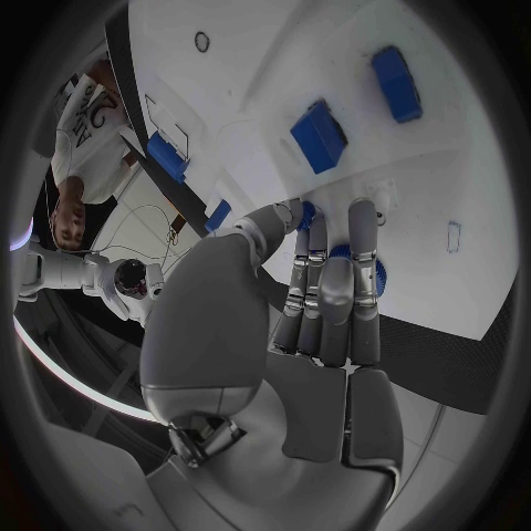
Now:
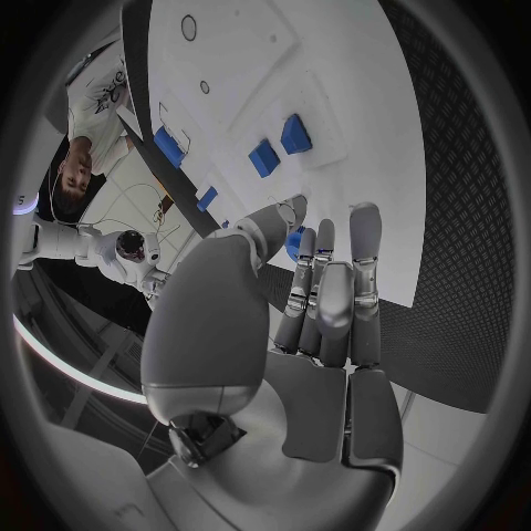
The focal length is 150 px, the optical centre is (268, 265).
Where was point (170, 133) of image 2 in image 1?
[166, 137]
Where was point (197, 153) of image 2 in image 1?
[201, 156]
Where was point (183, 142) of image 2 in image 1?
[180, 143]
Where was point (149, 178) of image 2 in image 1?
[160, 198]
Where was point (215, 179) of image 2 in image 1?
[226, 189]
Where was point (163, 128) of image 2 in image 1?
[157, 134]
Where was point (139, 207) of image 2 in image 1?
[152, 228]
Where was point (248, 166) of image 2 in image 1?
[277, 161]
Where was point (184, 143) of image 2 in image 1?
[181, 145]
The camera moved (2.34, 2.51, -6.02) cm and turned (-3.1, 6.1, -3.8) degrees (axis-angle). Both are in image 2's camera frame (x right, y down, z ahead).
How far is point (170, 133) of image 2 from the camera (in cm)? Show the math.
Match in image 1: (166, 137)
Lens distortion: too large to triangulate
Depth by eye ~ 17.6 cm
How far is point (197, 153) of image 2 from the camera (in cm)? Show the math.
Match in image 1: (201, 156)
Lens distortion: too large to triangulate
Depth by eye ~ 20.5 cm
